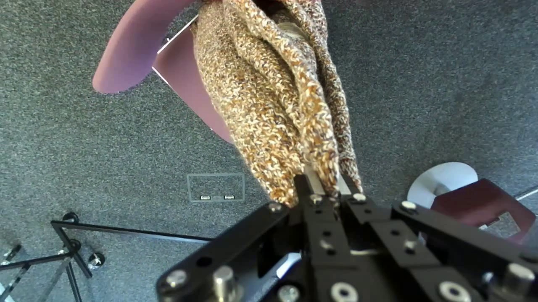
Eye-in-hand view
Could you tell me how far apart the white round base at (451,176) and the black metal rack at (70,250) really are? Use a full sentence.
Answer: Measured point to point, the white round base at (451,176) and the black metal rack at (70,250) are 94.2 inches apart.
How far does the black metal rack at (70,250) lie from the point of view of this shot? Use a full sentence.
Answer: The scene depth at the black metal rack at (70,250) is 69.1 inches.
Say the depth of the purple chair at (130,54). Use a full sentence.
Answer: The camera is separated from the purple chair at (130,54) by 25.8 inches.
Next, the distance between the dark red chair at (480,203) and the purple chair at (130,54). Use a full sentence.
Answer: The purple chair at (130,54) lies at a distance from the dark red chair at (480,203) of about 67.5 inches.
